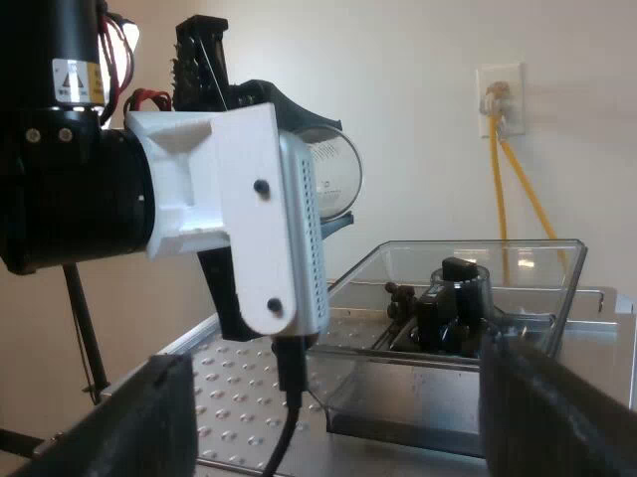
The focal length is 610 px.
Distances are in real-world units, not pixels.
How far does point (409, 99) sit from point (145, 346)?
0.964 metres

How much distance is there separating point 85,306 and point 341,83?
0.658 m

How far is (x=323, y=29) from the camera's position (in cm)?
118.0

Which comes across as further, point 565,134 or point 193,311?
point 193,311

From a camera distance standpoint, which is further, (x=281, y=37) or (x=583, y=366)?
(x=281, y=37)

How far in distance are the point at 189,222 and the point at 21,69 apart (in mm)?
84

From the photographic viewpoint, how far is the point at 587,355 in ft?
1.172

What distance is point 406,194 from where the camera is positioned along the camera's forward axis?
1.183 m

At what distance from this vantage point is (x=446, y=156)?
44.41 inches

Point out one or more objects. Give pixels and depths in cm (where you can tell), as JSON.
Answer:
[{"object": "measuring glass", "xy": [333, 174]}, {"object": "socket", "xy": [498, 94], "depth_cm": 104.5}, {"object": "espresso machine", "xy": [239, 388], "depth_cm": 38.4}, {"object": "clear bean hopper", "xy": [468, 298]}, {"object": "yellow cable", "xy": [528, 189]}]

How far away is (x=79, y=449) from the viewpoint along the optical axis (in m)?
0.078

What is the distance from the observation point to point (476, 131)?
3.582 feet

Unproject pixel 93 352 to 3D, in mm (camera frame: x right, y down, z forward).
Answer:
(-454, 200, 1188)

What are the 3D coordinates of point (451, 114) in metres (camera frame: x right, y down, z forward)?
(0.224, -0.245, 1.105)

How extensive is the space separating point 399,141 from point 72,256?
0.968 metres

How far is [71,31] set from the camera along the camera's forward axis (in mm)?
238

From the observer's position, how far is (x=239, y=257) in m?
0.231

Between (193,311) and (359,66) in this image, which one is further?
(193,311)
